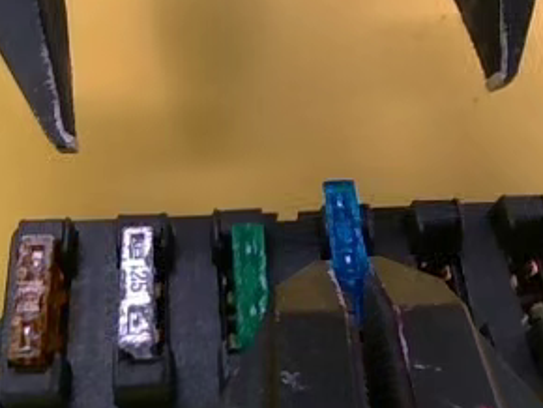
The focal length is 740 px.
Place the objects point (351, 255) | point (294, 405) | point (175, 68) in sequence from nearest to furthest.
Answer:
1. point (294, 405)
2. point (351, 255)
3. point (175, 68)

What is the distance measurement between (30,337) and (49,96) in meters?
0.039

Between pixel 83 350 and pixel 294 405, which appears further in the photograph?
pixel 83 350

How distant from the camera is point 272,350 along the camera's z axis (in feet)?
0.232

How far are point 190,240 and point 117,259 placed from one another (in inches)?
0.48

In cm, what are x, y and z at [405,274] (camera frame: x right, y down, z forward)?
(1.7, 0.9, 9.4)

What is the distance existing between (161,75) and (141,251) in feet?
0.240

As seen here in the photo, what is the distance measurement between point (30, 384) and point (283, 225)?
47 mm

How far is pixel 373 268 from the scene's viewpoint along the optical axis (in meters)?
0.098

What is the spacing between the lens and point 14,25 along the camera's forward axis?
115 millimetres

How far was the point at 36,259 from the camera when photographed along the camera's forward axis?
0.371ft

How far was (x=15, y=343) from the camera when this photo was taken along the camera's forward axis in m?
0.104

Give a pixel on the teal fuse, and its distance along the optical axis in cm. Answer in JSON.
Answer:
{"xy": [337, 229], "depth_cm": 11.5}

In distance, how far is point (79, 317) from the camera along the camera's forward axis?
114mm

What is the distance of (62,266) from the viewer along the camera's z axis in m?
0.116

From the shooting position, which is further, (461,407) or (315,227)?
(315,227)

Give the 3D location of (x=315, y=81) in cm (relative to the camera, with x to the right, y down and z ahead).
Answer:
(1.1, -2.9, 17.9)

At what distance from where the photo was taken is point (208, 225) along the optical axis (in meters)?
0.124
